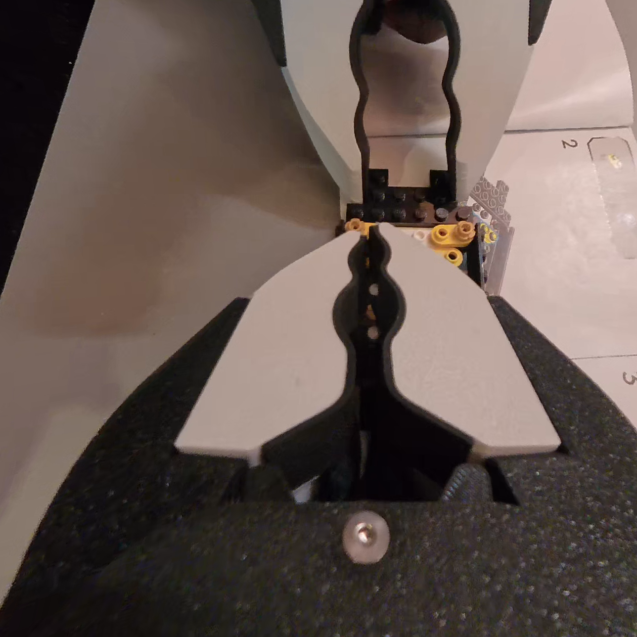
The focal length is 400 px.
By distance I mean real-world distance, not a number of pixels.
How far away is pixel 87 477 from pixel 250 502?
0.084 ft

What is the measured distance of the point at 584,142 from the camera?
0.15 metres

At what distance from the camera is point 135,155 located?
0.18 metres

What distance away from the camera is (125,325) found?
164mm

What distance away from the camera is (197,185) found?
0.17 metres

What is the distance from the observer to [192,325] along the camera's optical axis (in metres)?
0.16

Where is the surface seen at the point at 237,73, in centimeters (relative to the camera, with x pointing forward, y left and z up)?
(18.0, 3.7, 11.9)

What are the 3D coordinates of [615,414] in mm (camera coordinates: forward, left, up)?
(65, -51, -16)

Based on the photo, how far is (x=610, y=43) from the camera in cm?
15.4

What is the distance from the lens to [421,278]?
0.321 ft

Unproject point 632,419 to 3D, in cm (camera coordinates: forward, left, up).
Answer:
(12.9, -10.8, -3.3)

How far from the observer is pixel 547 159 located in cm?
14.9

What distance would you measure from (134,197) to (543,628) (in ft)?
0.61

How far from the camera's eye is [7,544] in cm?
15.5
